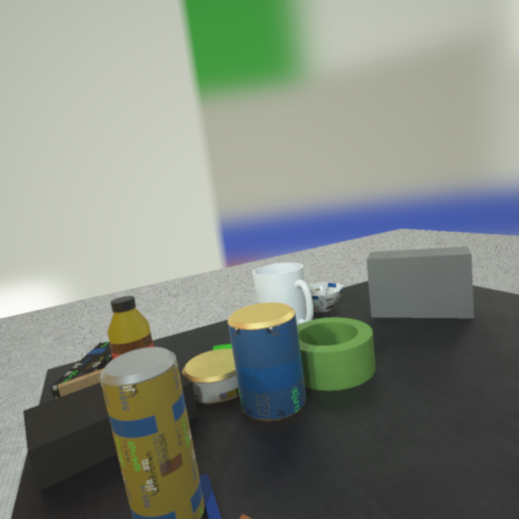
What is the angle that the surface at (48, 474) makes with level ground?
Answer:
90 deg
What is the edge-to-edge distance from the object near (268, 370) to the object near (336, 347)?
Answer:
1.0 cm
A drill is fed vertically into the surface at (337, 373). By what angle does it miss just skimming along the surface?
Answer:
0 deg
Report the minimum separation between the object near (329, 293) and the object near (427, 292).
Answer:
5.3 cm
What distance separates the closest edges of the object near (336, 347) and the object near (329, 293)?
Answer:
13.6 cm
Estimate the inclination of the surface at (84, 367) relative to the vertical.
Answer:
90 deg
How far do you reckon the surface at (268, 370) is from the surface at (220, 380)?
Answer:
8.2 cm
